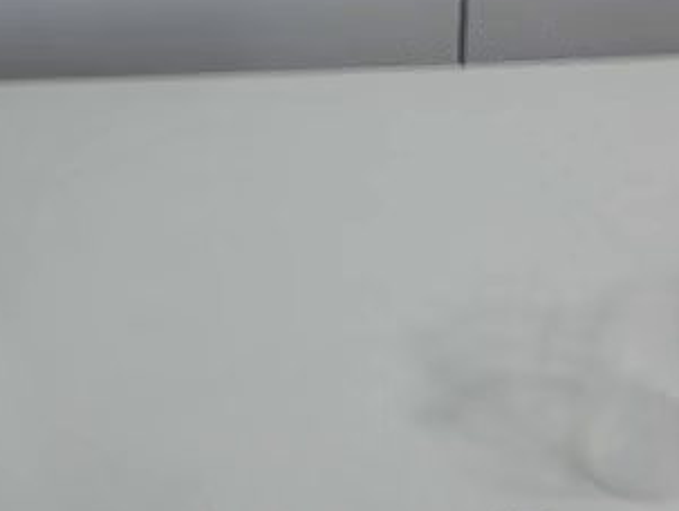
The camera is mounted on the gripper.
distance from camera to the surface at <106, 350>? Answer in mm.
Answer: 555 mm
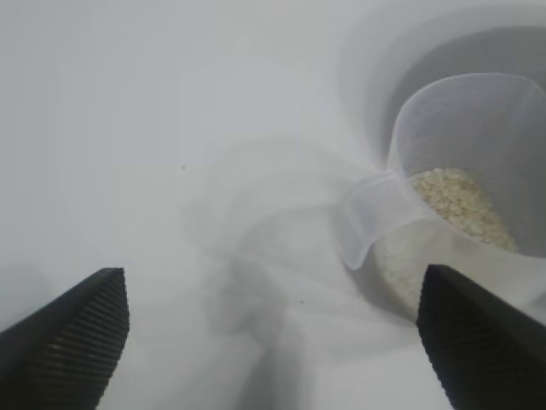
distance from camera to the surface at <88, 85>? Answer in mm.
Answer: 270 mm
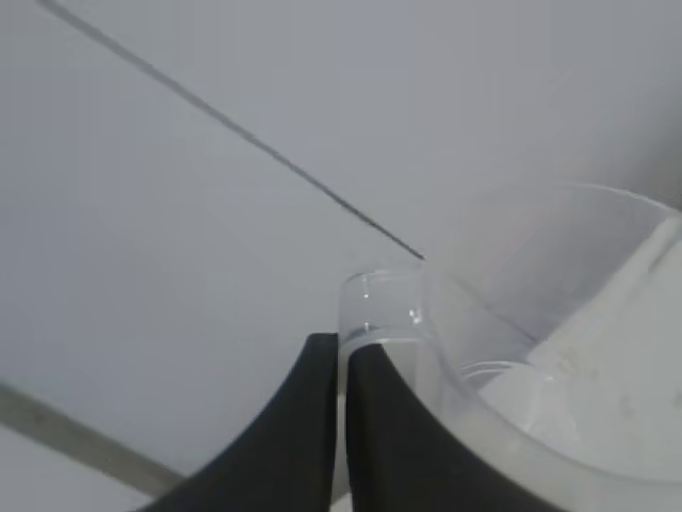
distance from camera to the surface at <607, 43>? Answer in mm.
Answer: 439 mm
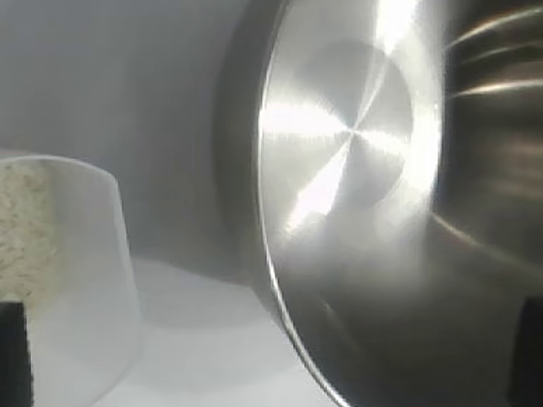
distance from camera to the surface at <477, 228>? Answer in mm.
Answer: 357 mm
